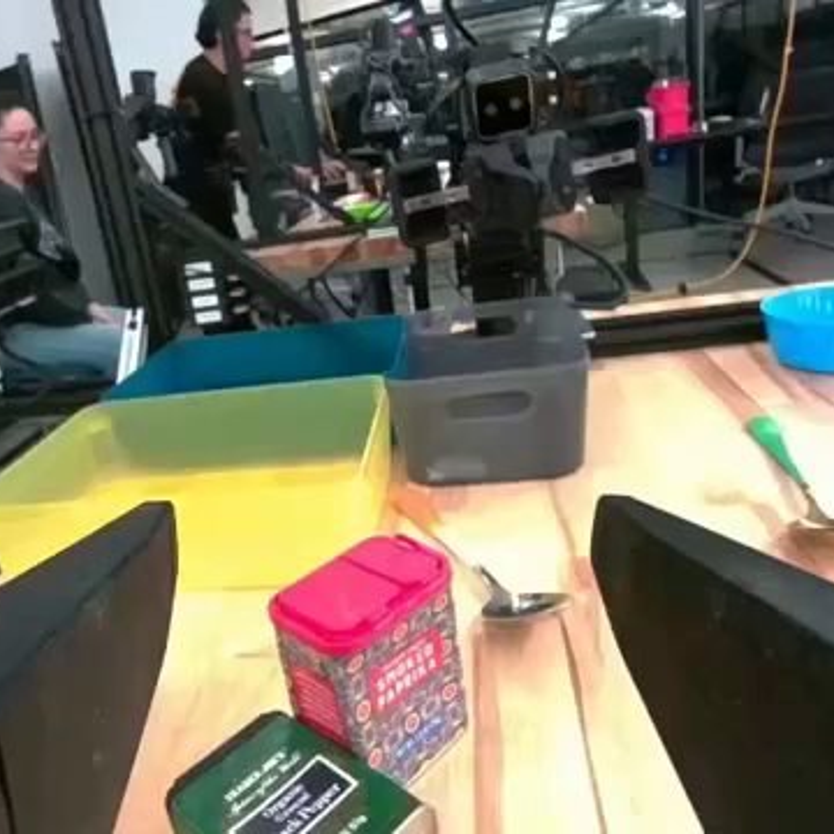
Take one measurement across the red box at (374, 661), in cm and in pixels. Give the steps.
Actual span ≈ 6.9 cm
Opposite edges: (285, 671), (457, 652)
Span in pixels = sqrt((457 - 285)^2 + (671 - 652)^2) = 173 px
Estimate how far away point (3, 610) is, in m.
0.07
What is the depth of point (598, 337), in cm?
74.2
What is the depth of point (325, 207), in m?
2.22
